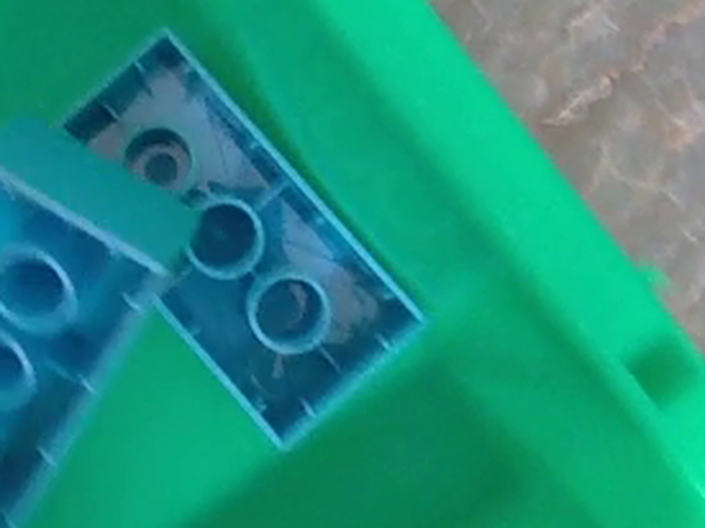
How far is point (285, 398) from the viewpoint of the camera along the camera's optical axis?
6.48 inches

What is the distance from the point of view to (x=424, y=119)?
112 millimetres

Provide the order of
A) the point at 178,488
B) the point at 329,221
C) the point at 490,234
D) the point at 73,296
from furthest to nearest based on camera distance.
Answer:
1. the point at 178,488
2. the point at 329,221
3. the point at 73,296
4. the point at 490,234

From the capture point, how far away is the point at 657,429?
4.55 inches

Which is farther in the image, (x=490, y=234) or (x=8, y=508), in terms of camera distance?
(x=8, y=508)

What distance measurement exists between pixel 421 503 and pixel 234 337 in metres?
0.052

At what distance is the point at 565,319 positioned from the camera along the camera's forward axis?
0.114 metres

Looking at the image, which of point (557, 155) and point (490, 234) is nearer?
point (490, 234)

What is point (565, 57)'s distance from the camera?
0.195 metres

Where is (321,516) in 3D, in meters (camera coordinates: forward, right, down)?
(0.187, -0.006, 0.046)

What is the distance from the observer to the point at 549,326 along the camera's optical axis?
0.120m

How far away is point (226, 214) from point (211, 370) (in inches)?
1.21

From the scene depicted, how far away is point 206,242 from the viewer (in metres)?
0.161

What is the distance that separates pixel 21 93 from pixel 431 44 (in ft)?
0.312

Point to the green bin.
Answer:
(426, 129)

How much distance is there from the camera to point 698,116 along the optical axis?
19.9 cm

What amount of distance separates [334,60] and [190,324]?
60 mm

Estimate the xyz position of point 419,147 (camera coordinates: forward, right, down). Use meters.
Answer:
(0.114, 0.007, -0.013)
